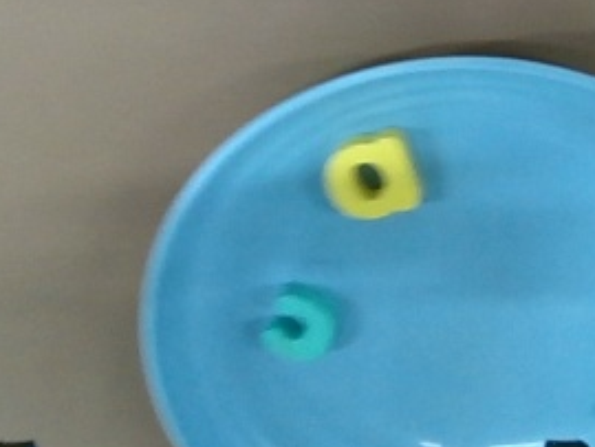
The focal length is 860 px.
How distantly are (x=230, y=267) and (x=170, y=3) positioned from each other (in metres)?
0.082

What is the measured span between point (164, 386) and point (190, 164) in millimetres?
71

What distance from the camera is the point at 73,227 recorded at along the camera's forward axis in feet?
0.942

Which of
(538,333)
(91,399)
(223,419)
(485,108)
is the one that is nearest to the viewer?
(485,108)

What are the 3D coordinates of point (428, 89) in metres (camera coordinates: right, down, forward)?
(0.036, -0.037, 0.230)

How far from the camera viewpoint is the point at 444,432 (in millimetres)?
291

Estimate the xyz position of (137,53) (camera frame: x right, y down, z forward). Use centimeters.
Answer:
(-4.7, -5.1, 25.4)

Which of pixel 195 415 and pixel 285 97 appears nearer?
pixel 285 97

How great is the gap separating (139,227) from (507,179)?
11.9cm

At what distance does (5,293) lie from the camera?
0.305m

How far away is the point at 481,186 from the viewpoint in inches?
9.80

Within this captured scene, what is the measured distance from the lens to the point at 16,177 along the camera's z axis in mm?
282

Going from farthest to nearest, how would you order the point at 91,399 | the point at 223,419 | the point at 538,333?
the point at 91,399 → the point at 223,419 → the point at 538,333

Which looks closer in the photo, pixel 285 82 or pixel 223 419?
pixel 285 82

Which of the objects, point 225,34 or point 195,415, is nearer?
point 225,34

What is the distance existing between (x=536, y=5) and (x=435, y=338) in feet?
0.361

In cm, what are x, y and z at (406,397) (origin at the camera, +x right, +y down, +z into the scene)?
(3.6, 5.7, 28.7)

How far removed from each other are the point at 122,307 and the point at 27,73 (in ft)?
0.280

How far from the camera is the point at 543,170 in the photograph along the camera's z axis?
244mm

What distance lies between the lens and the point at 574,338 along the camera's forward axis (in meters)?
0.268

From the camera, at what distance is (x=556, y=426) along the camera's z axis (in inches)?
11.17

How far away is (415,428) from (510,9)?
14.3 cm

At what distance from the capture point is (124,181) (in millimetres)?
276
